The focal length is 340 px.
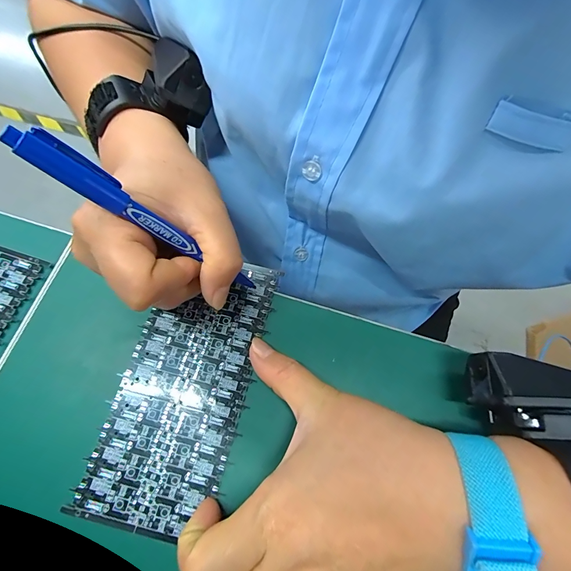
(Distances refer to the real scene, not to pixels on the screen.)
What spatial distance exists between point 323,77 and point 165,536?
24.9 centimetres

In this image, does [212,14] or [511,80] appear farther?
[212,14]

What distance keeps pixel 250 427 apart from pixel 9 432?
0.471 feet

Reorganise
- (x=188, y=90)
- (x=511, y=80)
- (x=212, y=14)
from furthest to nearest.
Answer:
(x=188, y=90) → (x=212, y=14) → (x=511, y=80)

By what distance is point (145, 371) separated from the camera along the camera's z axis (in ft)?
0.689

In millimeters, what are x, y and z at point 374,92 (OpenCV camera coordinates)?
(42, -90, 160)

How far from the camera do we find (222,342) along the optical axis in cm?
21.8

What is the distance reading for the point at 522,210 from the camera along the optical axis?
0.161 metres

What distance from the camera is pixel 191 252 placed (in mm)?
182

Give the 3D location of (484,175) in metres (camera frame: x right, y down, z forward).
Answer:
(0.090, -0.050, 0.154)

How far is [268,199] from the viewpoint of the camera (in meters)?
0.256

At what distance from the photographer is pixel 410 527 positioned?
139 millimetres

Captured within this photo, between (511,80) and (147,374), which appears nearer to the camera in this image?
(511,80)

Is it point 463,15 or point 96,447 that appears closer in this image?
point 463,15

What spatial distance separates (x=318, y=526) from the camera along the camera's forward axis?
14.7 centimetres

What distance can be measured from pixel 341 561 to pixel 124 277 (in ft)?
0.506

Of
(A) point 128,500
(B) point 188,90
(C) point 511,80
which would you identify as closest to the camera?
(C) point 511,80

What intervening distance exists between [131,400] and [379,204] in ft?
0.602

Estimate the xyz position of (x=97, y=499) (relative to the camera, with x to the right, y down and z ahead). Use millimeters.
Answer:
(-103, 117, 186)

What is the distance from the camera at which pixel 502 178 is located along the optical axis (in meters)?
0.153

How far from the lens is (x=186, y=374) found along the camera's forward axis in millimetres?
210

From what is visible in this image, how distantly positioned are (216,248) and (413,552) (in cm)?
16.0

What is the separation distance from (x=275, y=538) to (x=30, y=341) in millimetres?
191
